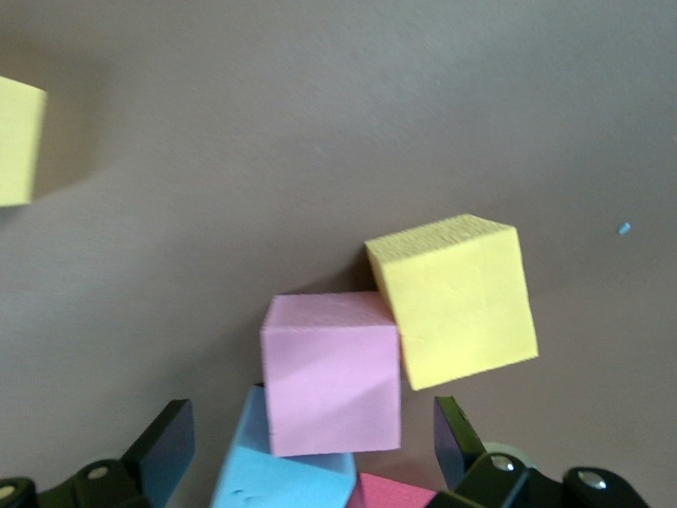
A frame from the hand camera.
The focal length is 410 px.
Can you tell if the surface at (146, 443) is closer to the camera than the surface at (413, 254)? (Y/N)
Y

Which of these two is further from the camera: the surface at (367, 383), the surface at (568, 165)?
the surface at (568, 165)

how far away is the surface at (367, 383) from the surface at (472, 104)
156 mm

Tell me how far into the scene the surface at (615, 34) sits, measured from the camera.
219 mm

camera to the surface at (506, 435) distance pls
262 mm

